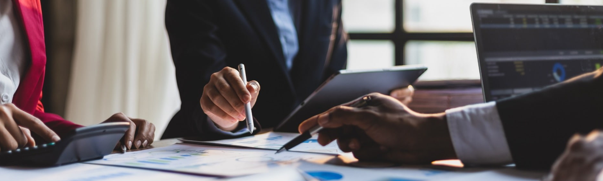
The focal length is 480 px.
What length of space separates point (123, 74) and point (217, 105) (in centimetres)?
167

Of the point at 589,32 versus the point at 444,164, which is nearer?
the point at 444,164

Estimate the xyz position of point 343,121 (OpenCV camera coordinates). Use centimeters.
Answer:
(6, 5, 72)

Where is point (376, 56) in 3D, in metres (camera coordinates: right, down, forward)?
(0.42, -0.19, 2.74)

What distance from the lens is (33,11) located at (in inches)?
46.3

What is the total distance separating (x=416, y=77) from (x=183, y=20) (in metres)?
0.73

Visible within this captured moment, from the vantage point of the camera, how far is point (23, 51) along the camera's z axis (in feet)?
3.77

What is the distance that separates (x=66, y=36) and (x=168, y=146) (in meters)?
1.87

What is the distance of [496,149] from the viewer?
67cm

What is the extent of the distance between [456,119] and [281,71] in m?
0.97

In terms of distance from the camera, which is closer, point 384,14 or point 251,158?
point 251,158

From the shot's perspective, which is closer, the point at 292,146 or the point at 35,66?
the point at 292,146

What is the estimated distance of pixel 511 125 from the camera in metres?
0.66

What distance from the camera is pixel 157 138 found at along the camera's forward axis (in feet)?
8.90

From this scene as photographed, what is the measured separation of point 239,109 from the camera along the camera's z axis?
102 cm

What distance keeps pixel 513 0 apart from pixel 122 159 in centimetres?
229

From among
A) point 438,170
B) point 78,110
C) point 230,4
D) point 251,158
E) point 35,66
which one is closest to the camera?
point 438,170

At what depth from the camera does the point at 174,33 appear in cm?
150

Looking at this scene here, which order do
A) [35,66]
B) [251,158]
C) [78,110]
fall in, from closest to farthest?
[251,158] → [35,66] → [78,110]

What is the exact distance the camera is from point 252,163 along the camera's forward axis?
0.73m

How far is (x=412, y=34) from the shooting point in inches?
102

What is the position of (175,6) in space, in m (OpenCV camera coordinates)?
(-0.40, -0.26, 1.53)

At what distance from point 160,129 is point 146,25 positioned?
0.57 meters
